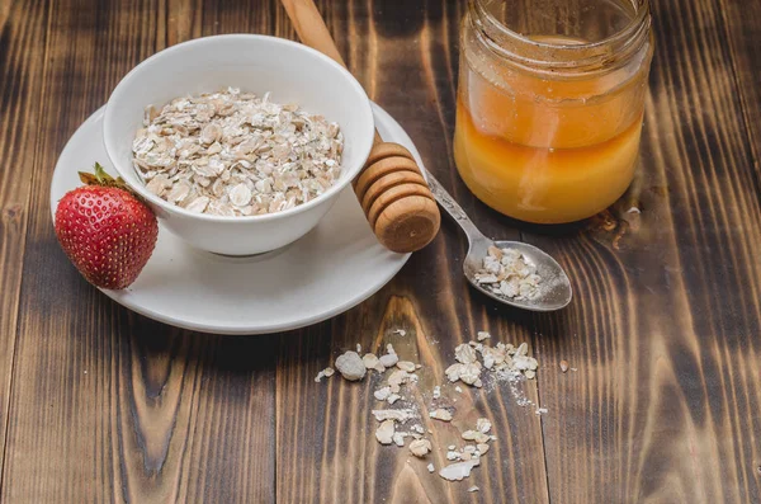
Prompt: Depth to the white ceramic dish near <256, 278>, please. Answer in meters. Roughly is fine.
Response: 0.71 m.

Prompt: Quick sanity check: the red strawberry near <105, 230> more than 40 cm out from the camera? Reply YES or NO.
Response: YES.

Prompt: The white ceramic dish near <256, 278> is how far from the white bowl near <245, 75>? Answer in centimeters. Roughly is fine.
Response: 9 cm.

